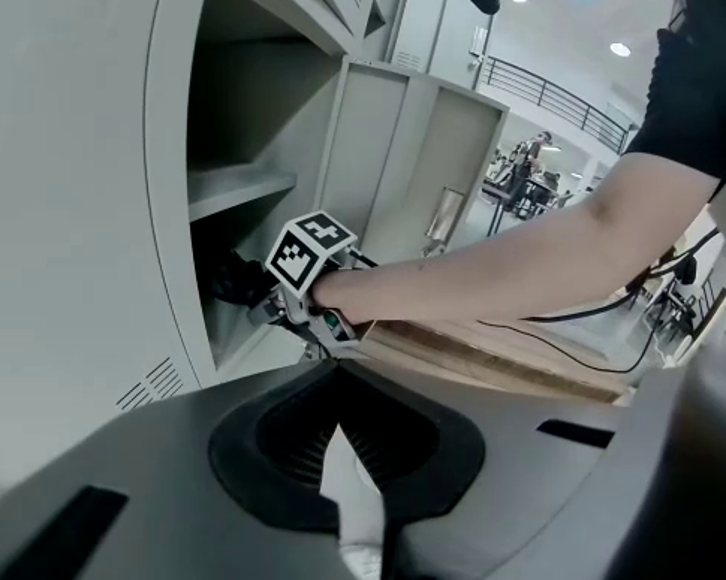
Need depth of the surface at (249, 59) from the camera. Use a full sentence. The camera is separated from the surface at (249, 59) by 23.6 centimetres.
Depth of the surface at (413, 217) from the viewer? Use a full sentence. The camera depth at the surface at (413, 217) is 37.8 centimetres.
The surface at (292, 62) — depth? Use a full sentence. The z-distance from the camera to the surface at (292, 62) is 23.5 centimetres.
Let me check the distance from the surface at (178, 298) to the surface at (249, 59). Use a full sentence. In the real scene, the surface at (178, 298) and the surface at (249, 59) are separated by 41.2 centimetres, point to point.
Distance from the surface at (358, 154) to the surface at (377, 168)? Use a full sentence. The surface at (358, 154) lies at a distance from the surface at (377, 168) of about 3.8 centimetres.
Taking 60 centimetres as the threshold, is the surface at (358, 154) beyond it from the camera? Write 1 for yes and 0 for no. 0
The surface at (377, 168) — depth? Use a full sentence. Relative to the camera, the surface at (377, 168) sits at a depth of 32.9 centimetres.
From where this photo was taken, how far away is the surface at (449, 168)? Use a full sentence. The distance between the lens and the surface at (449, 168) is 32.2 centimetres.
